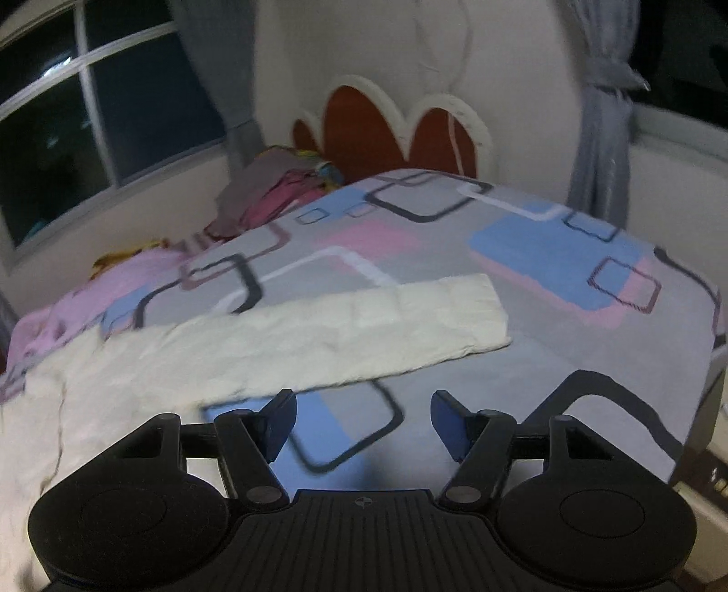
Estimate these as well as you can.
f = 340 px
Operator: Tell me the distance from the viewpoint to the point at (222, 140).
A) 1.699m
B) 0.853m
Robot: A
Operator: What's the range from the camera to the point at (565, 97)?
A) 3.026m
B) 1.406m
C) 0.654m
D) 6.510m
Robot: C
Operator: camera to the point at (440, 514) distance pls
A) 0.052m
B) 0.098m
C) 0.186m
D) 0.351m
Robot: A
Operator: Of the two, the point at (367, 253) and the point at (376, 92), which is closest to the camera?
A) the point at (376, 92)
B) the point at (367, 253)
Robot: B
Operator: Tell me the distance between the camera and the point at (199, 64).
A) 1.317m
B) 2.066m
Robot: A
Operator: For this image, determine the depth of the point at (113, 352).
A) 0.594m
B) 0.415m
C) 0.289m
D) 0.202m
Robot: B
